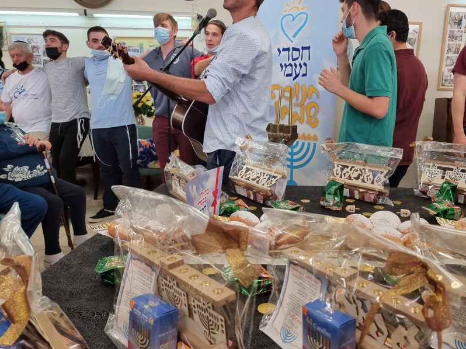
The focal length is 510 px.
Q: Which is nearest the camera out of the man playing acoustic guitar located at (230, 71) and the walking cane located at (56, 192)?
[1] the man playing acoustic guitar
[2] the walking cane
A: 1
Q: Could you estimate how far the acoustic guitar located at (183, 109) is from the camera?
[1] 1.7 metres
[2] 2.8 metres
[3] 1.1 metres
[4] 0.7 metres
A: 2
